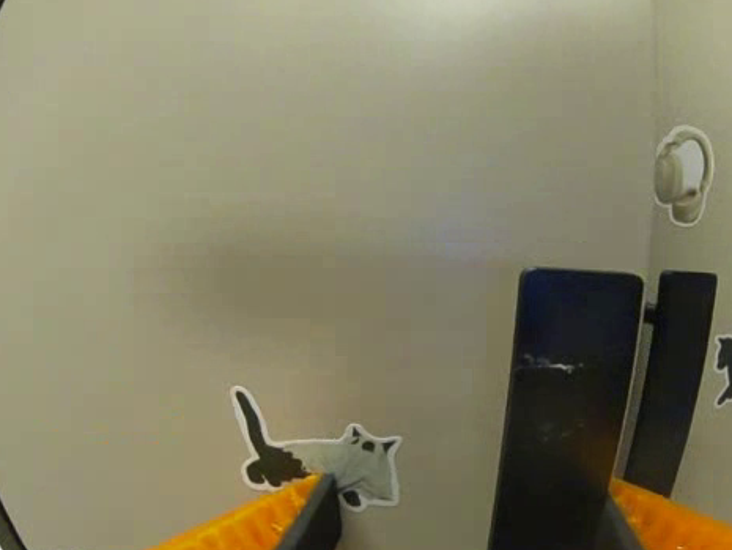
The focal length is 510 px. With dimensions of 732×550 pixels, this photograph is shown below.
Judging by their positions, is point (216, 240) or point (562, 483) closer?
point (562, 483)

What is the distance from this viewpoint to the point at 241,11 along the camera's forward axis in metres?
0.138

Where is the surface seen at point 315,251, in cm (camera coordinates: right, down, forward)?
(-1.5, -0.8, 14.4)

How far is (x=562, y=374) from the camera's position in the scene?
11.7cm

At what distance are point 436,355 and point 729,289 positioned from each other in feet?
0.547

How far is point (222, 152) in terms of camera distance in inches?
5.60

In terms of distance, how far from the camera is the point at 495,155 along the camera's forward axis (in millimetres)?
139

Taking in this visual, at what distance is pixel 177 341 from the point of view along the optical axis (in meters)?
0.149

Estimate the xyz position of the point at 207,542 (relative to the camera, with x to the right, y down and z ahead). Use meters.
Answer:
(-0.041, 0.072, 0.101)

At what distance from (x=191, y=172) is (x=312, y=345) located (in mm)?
69

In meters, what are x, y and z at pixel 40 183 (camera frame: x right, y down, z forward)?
(-0.116, -0.034, 0.146)

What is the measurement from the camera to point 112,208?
14.6 cm

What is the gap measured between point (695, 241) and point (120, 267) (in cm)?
23.5

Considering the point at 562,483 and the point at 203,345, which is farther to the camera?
the point at 203,345

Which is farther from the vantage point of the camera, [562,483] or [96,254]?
[96,254]

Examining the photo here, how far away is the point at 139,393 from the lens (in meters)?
0.151

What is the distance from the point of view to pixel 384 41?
0.450 feet

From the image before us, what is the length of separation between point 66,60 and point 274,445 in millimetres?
165

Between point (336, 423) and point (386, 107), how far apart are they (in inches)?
4.24

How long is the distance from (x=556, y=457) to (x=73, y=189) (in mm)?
173

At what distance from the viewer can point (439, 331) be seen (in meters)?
0.145
